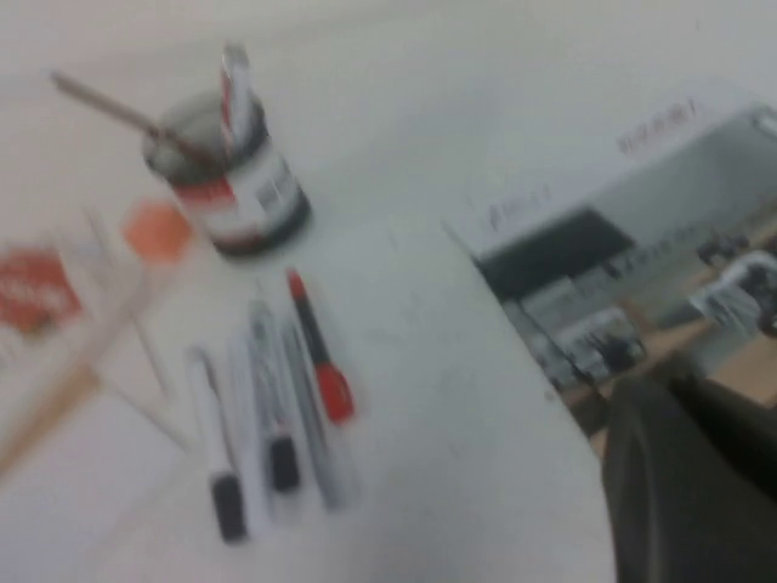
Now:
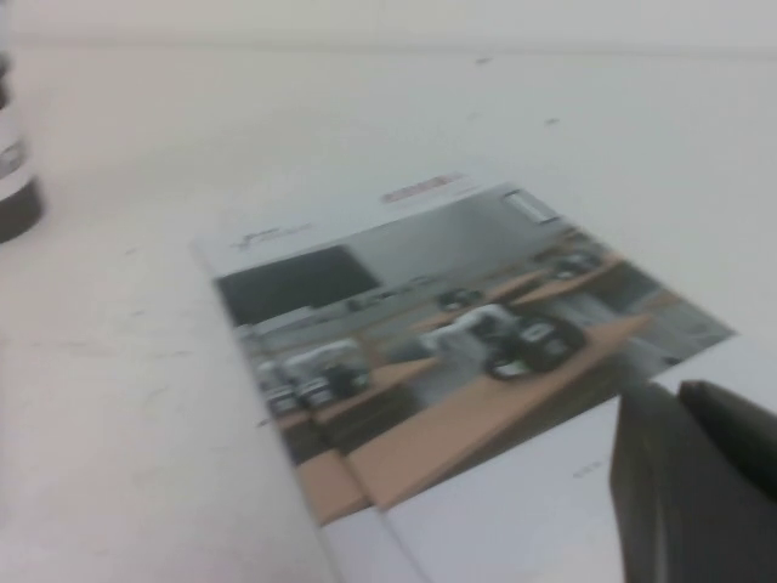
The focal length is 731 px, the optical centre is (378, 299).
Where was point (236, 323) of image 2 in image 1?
[500, 300]
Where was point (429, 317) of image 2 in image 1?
[693, 274]
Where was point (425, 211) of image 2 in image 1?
[669, 151]
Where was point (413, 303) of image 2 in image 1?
[673, 260]
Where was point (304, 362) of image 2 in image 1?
[575, 335]
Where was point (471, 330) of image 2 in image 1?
[740, 284]
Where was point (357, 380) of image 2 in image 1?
[631, 350]
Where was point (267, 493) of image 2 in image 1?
[568, 467]
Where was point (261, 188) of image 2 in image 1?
[496, 152]
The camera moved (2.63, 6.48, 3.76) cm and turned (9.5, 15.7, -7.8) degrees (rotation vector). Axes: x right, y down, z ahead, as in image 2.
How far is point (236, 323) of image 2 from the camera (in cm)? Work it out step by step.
Same point in image 1: (500, 300)
Lens distortion: small
Corrected for the turn = (500, 300) rotated by (-9.5, -15.7, 7.8) degrees = (289, 425)
Parallax in y = 425 - 323 = 102 px
Pixels from centre = 425 - 299 = 126 px
Depth = (focal length * move down - pixels from centre * move ahead) / parallax = (731 * 6.48 - 126 * 3.76) / 102 = (4736.88 - 473.76) / 102 = 4263.12 / 102 = 41.8 cm
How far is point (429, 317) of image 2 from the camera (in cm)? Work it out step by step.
Same point in image 1: (693, 274)
Lens distortion: small
Corrected for the turn = (693, 274) rotated by (-9.5, -15.7, 7.8) degrees = (471, 421)
Parallax in y = 421 - 317 = 104 px
Pixels from centre = 421 - 299 = 122 px
Depth = (focal length * move down - pixels from centre * move ahead) / parallax = (731 * 6.48 - 122 * 3.76) / 104 = (4736.88 - 458.72) / 104 = 4278.16 / 104 = 41.1 cm
